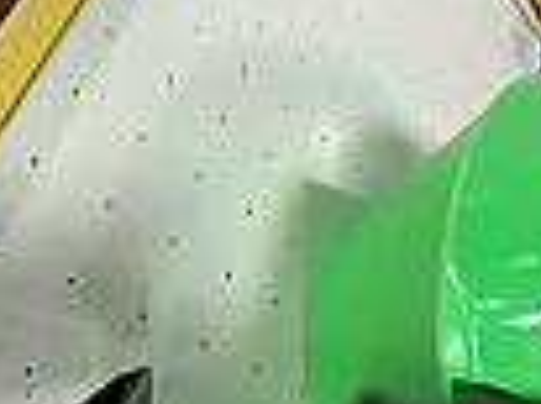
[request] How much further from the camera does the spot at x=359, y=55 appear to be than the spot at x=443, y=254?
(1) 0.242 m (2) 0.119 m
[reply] 2
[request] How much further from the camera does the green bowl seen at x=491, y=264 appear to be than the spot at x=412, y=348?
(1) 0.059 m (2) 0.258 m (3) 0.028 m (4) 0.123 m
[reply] 4
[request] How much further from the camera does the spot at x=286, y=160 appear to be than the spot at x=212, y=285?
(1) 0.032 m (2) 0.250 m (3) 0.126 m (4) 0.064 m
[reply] 1
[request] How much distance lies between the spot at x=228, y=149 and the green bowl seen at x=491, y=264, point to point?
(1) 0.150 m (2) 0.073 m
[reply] 1
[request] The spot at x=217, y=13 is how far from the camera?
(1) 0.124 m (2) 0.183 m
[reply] 2
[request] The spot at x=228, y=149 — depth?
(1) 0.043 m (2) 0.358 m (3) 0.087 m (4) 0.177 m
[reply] 4
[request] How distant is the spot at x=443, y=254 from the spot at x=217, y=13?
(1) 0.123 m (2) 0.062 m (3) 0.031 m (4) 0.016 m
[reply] 1
